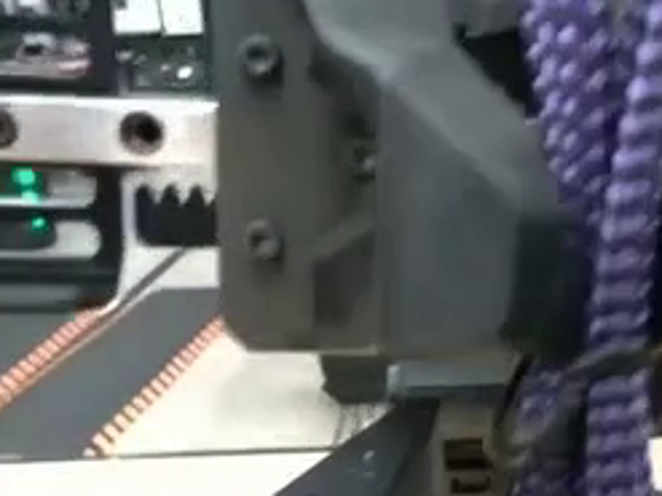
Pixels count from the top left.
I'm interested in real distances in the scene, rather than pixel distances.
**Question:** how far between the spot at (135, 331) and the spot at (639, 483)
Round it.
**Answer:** 136 in

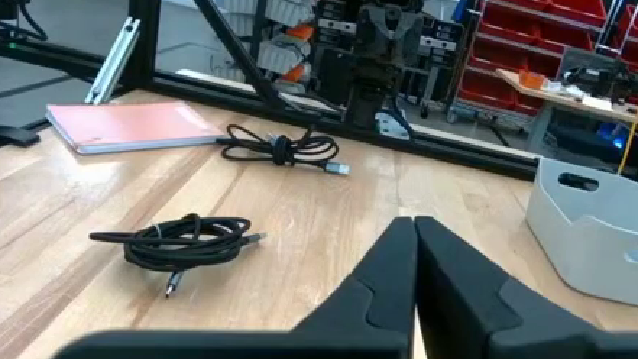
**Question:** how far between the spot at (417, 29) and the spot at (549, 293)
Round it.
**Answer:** 13 in

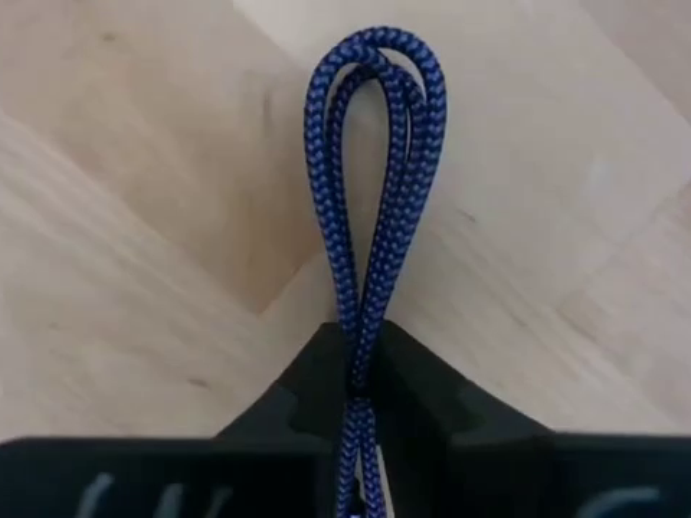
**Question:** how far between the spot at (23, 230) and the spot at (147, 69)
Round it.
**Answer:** 2 in

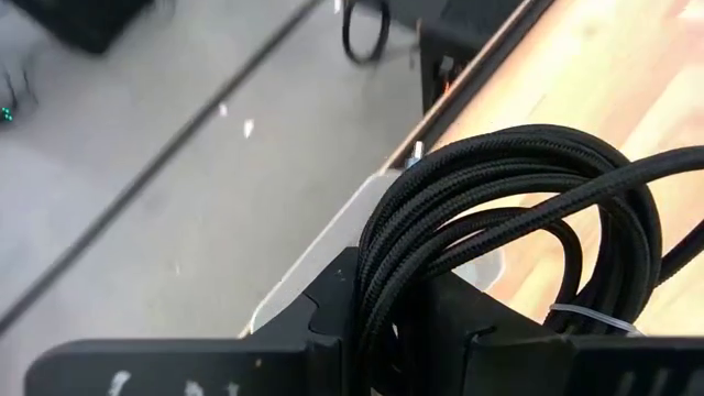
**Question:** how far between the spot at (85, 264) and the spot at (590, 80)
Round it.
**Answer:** 77 in

